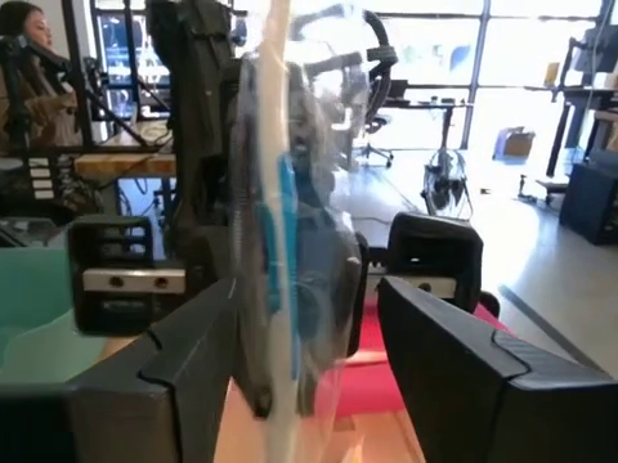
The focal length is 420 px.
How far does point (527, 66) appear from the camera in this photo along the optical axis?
4002mm

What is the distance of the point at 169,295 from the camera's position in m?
0.19

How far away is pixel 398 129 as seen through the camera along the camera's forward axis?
444.1 cm

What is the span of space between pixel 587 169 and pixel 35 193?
3396 millimetres

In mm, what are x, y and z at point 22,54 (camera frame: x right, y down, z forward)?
(-1147, -710, 1571)

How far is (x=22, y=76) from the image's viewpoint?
156.3 centimetres

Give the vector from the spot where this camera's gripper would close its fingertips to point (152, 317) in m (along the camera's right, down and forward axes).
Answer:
(-0.075, 0.022, 0.079)

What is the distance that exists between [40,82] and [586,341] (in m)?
2.60

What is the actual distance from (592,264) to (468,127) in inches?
77.43

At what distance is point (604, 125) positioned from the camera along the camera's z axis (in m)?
3.36

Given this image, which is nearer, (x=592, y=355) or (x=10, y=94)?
(x=10, y=94)

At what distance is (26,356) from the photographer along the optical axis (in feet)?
1.19

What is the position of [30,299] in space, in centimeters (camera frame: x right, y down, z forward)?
(-36.0, 8.7, 51.2)

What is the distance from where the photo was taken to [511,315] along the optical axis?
2144mm

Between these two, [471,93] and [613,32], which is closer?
[613,32]

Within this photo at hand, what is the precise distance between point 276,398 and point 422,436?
0.04 meters

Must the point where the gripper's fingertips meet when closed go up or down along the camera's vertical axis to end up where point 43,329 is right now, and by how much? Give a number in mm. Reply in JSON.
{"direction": "down", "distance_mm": 72}

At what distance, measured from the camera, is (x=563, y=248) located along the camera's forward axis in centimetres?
292.3

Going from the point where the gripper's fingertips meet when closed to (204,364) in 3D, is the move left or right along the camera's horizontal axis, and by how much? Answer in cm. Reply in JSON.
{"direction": "left", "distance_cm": 2.1}

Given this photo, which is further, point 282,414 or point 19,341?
point 19,341

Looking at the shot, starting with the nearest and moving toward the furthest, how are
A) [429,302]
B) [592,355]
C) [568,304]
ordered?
[429,302]
[592,355]
[568,304]

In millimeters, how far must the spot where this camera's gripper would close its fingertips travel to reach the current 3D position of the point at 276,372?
25

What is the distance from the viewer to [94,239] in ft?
0.59

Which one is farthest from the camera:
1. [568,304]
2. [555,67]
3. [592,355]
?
[555,67]

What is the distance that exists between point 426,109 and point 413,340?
439.6 cm

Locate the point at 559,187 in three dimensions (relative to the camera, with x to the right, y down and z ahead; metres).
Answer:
(2.021, -0.361, 3.523)
